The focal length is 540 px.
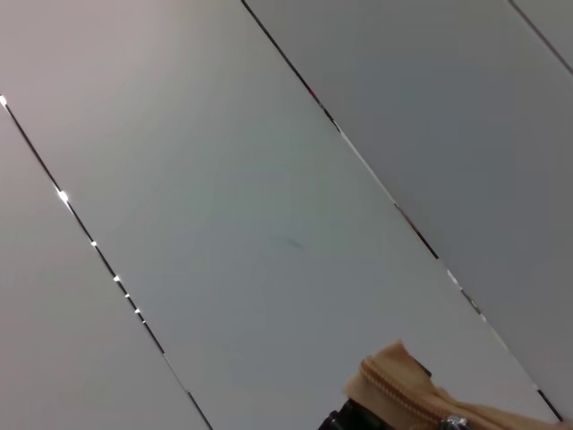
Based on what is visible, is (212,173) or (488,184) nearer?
(488,184)

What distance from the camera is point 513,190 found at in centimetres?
65.6

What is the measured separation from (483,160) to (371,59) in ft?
0.646

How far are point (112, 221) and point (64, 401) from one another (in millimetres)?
242

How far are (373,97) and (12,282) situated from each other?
1.788 ft

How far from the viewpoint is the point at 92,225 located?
2.480 feet

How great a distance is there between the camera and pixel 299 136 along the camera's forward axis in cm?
81.8

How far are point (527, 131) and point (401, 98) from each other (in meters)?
0.168

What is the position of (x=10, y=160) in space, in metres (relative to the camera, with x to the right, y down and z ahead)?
(-0.391, -0.077, 0.759)

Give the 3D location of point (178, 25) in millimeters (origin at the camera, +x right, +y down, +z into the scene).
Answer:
(-173, -290, 830)

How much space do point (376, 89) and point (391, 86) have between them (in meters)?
0.028

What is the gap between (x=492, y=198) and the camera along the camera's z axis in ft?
2.237

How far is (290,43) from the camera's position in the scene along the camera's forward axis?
2.679ft

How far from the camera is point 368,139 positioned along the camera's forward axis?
2.597 feet

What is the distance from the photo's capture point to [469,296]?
0.797m

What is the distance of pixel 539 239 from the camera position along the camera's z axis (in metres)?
0.666

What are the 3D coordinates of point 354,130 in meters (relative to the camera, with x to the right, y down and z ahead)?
(0.092, -0.127, 0.803)

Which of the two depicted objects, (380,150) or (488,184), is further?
(380,150)

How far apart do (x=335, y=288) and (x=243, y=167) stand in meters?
0.221

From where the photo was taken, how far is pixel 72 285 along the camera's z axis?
737mm
